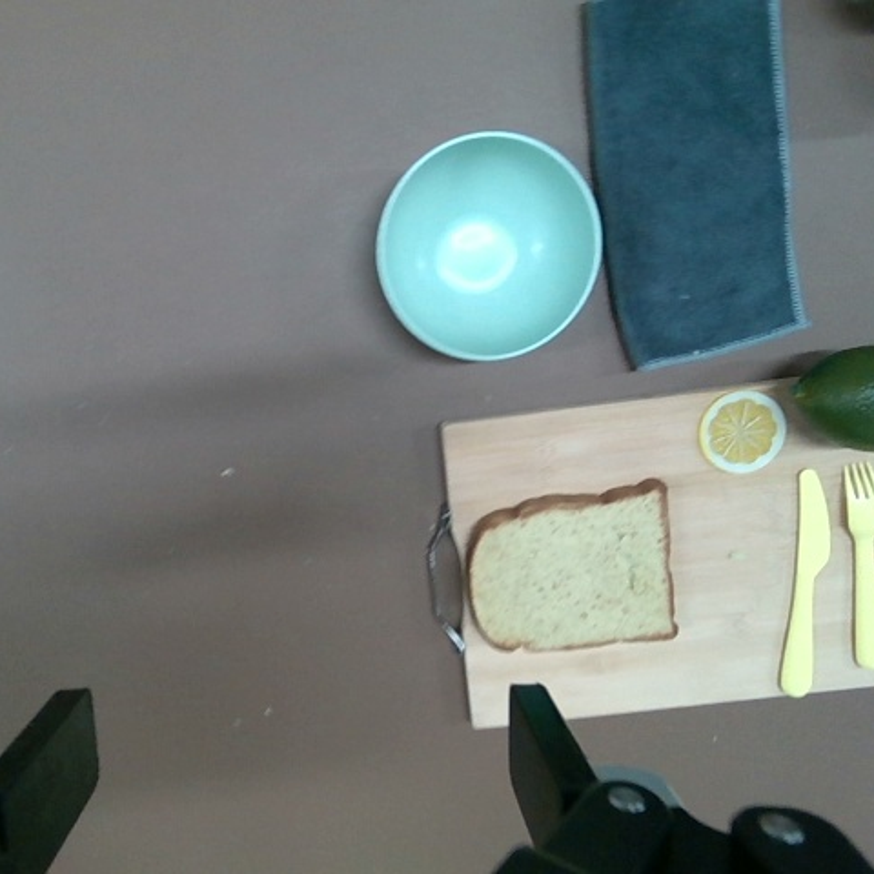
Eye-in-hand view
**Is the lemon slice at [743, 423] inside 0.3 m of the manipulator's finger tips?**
no

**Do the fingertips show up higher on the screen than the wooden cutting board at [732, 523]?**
no

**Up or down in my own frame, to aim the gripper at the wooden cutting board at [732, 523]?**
down

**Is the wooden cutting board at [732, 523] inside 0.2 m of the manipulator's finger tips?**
no

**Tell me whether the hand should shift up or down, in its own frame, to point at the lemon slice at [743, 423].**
up

